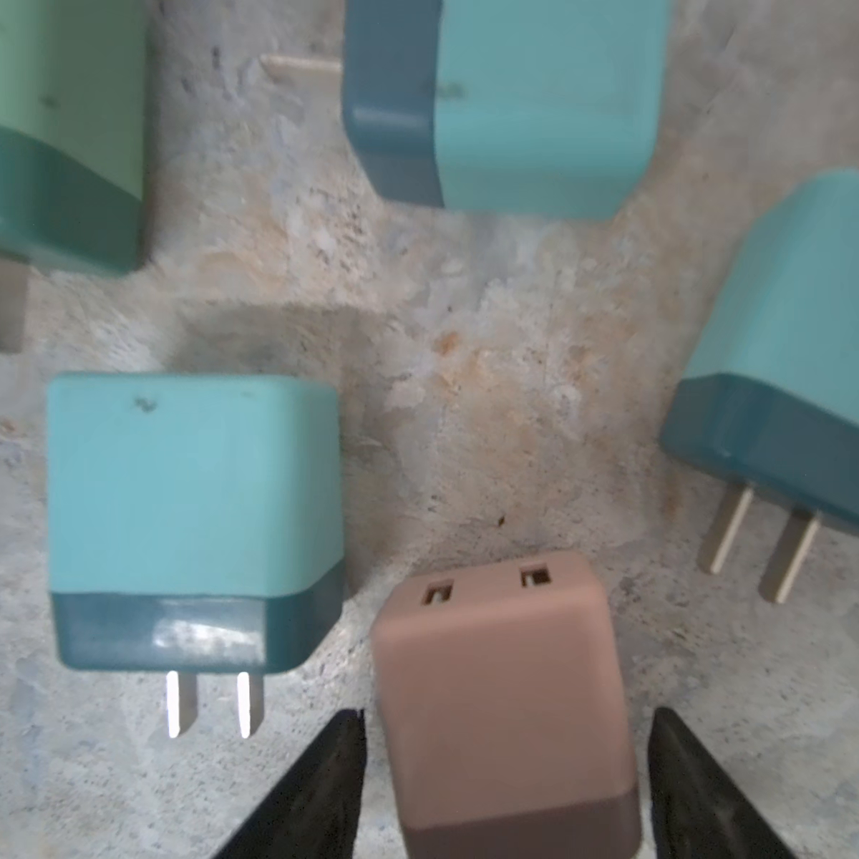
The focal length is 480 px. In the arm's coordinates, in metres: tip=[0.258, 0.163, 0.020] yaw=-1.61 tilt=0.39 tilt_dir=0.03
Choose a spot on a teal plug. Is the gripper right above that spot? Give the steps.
Teal plug: at (192, 467)
Spot straight below the gripper: (489, 705)
Error right in the picture ≈ -0.046 m
Error up in the picture ≈ 0.051 m
Picture right, in the arm's axes = (cos(yaw), sin(yaw)) = (cos(-1.61), sin(-1.61)) = (-0.039, -0.999)
Picture up, in the arm's axes = (-sin(yaw), cos(yaw)) = (0.999, -0.039)
Move = error right × picture right + error up × picture up = -0.046 × (-0.039, -0.999) + 0.051 × (0.999, -0.039) = (0.053, 0.044) m
Target = tip + move = (0.258, 0.163) + (0.053, 0.044) = (0.311, 0.207) m
Distance to move = √(0.053² + 0.044²) = 0.069 m
Lined up (within 0.02 m)? 0.069 ≥ 0.02, so no
